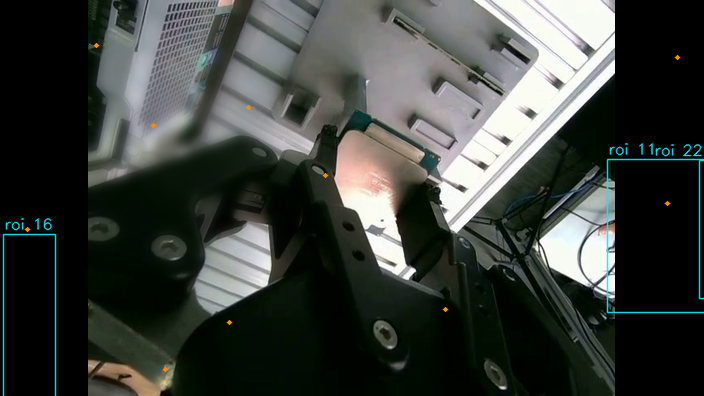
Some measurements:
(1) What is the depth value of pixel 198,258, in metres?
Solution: 0.064 m
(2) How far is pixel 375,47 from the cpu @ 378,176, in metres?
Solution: 0.238 m
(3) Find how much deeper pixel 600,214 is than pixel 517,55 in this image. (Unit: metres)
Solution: 0.970 m
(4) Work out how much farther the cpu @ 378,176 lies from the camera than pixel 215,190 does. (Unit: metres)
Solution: 0.061 m
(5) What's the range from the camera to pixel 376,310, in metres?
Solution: 0.066 m
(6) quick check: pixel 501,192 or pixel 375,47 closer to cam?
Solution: pixel 375,47
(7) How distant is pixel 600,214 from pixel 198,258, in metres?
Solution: 1.605 m
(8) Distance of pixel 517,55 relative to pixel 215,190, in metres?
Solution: 0.340 m
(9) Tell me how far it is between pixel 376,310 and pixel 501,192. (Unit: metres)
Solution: 1.502 m
